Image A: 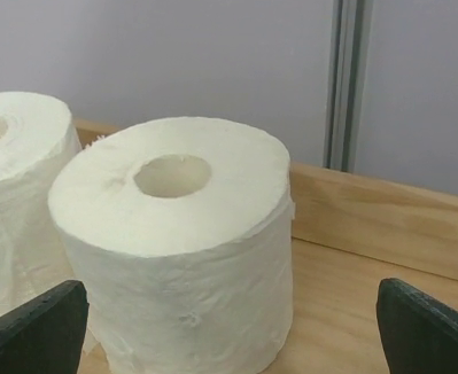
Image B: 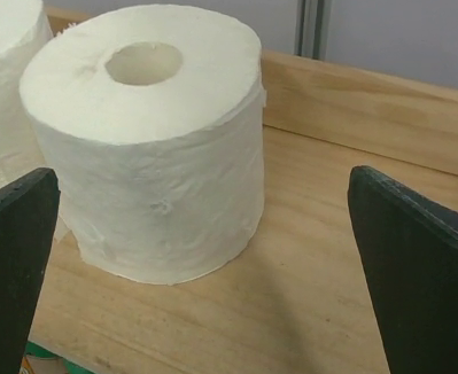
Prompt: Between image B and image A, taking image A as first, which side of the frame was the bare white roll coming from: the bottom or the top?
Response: the bottom

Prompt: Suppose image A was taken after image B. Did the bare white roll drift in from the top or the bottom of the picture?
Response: the top

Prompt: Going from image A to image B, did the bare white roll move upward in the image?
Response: yes

